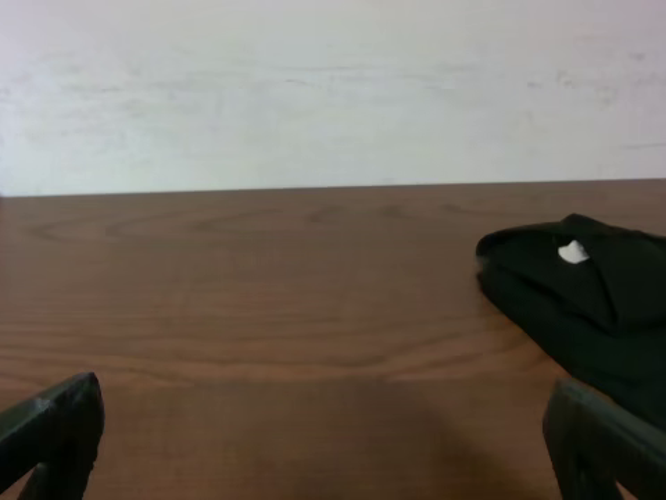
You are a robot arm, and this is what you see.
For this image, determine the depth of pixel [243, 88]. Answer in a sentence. Its depth is about 542 millimetres.
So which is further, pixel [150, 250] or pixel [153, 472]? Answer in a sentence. That's pixel [150, 250].
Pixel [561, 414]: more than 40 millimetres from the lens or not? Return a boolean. True
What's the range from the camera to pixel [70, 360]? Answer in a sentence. Pixel [70, 360] sits about 336 millimetres away.
